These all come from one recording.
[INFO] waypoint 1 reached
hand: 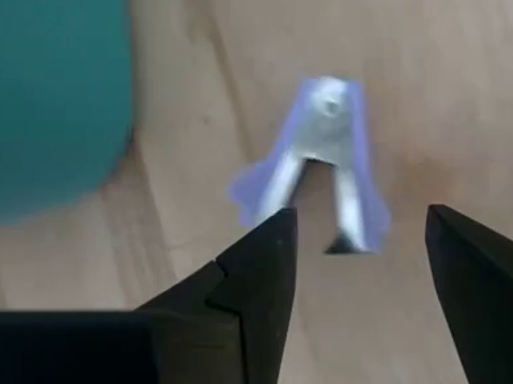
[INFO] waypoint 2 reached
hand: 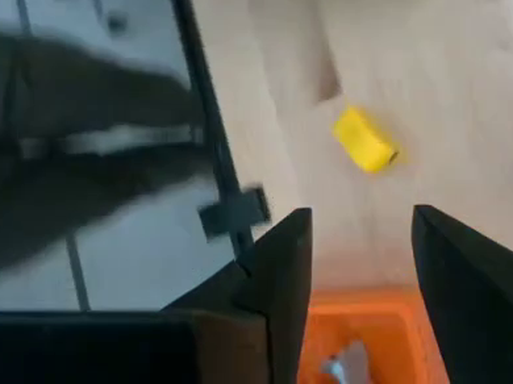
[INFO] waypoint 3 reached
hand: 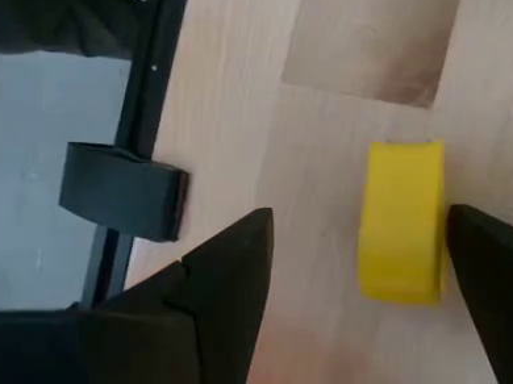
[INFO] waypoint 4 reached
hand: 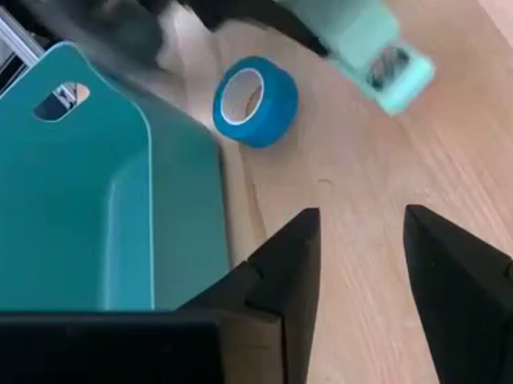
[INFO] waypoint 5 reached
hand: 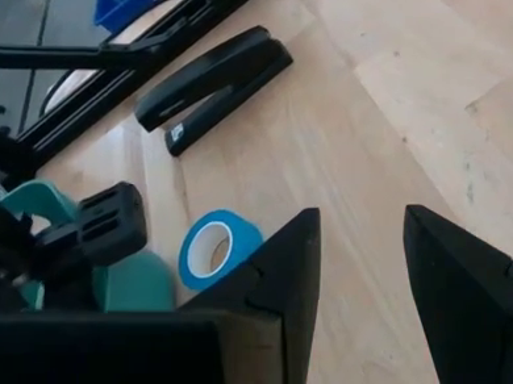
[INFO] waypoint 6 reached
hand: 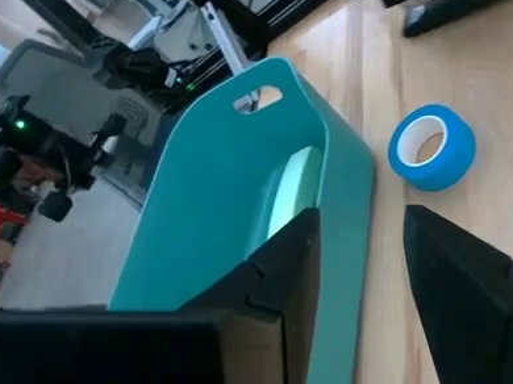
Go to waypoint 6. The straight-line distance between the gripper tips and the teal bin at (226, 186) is 0.357 m.
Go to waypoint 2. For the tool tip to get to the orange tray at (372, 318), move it 0.020 m to the right, 0.123 m down and 0.102 m forward.
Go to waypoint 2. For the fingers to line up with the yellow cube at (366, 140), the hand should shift 0.013 m to the right.
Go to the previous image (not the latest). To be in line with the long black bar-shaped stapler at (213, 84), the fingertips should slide 0.111 m to the left.
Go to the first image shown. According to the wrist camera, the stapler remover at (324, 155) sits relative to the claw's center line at 0.007 m up.
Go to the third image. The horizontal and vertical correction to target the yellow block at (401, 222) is 0.008 m to the right and 0.007 m up.
